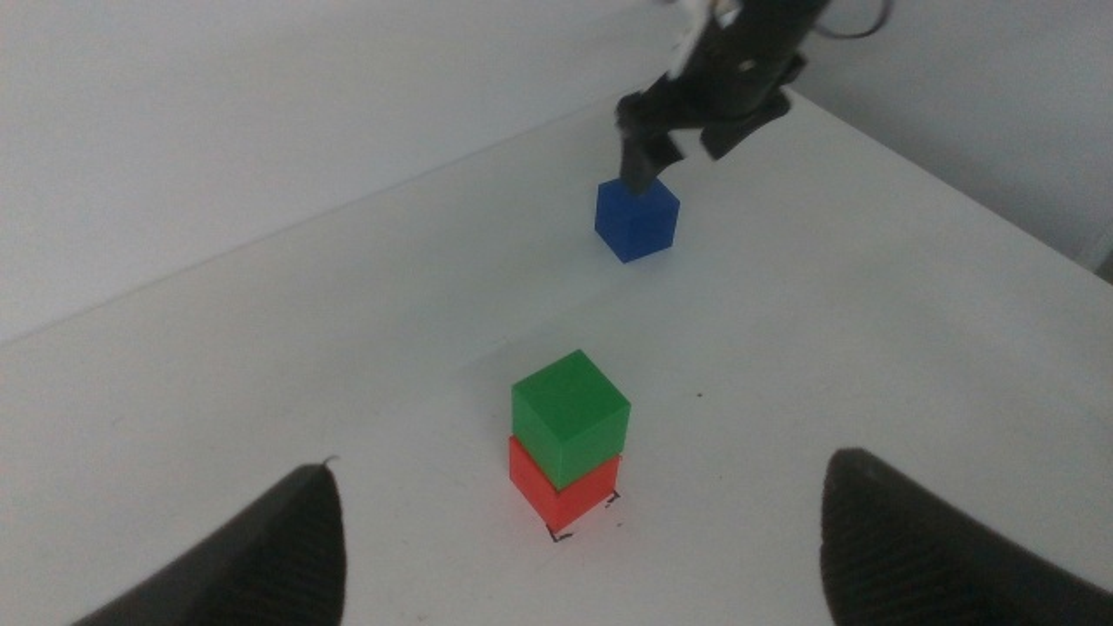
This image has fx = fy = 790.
Seen from the camera, of the green cube at (569, 406) and the blue cube at (635, 218) the further one is the blue cube.
For the green cube at (569, 406), the width is 65 mm.
